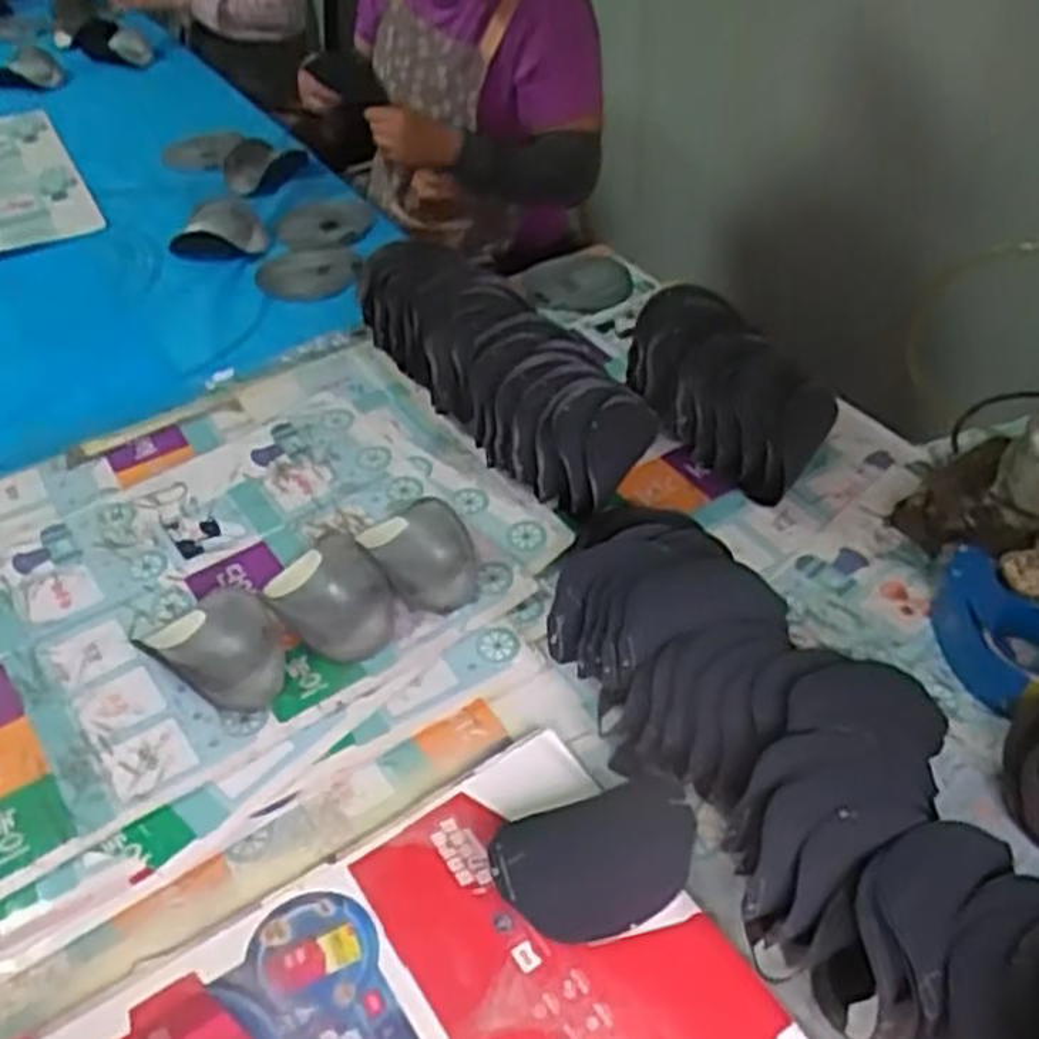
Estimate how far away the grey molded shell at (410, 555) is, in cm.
99.9
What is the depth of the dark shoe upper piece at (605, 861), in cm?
72.1
